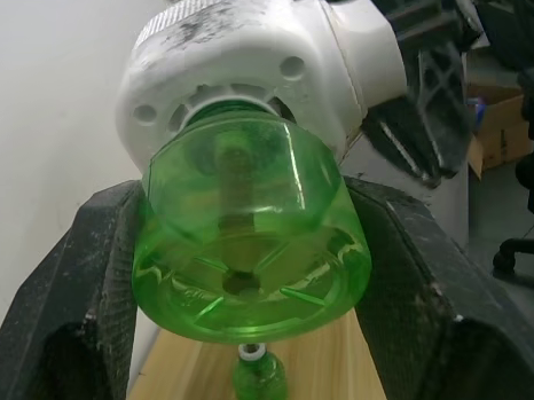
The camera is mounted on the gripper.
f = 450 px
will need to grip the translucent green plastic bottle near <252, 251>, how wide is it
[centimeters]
about 3.8 centimeters
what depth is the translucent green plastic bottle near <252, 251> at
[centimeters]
about 7.5 centimeters
